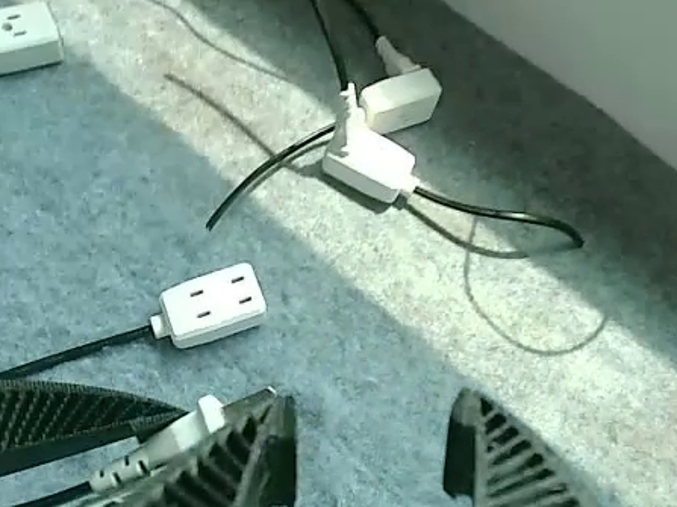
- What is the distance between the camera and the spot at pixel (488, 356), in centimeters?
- 37.9 centimeters
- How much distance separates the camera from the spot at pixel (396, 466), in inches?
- 13.6 inches
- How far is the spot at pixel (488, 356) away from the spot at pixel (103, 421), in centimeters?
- 24.5 centimeters
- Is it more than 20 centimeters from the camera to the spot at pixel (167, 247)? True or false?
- True
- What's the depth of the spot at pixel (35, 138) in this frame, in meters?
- 0.382 meters
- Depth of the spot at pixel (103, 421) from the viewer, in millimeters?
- 183 millimeters
